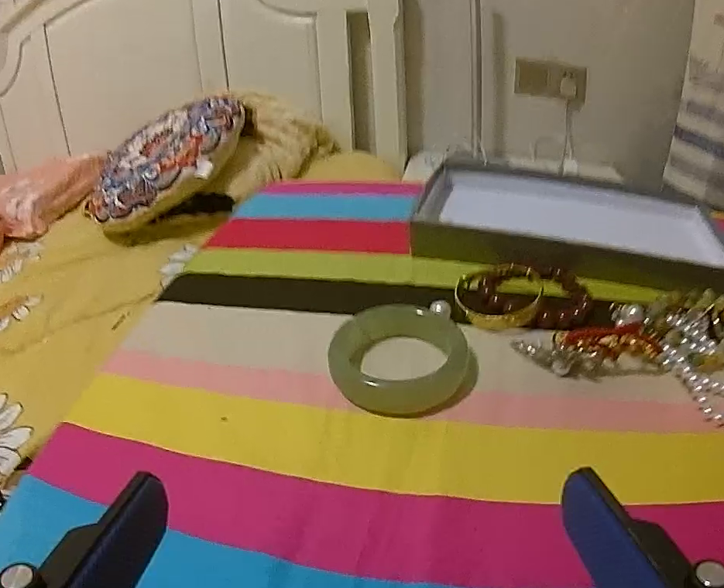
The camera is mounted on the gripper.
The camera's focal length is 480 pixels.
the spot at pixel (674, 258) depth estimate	31.0 centimeters
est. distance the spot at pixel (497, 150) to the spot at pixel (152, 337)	103.3 centimeters
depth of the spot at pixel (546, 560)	16.3 centimeters
